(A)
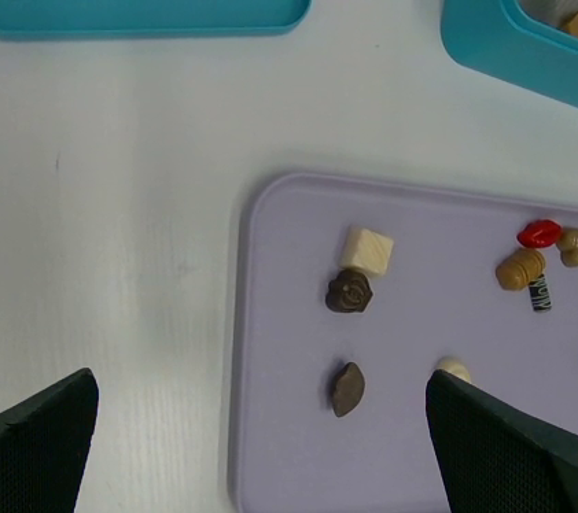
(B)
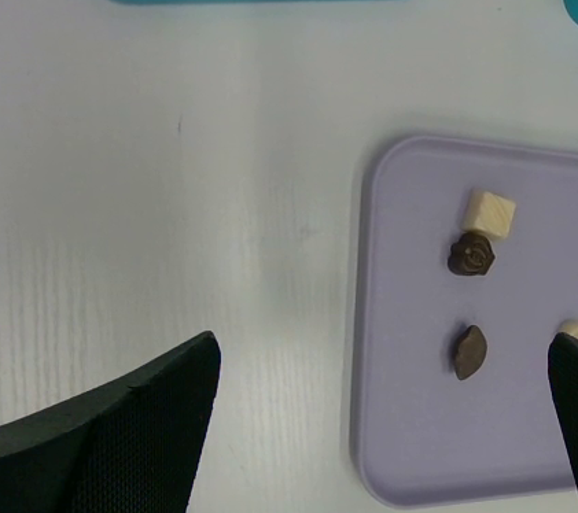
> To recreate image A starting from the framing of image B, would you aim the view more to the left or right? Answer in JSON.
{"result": "right"}
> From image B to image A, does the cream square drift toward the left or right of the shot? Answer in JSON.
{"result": "left"}
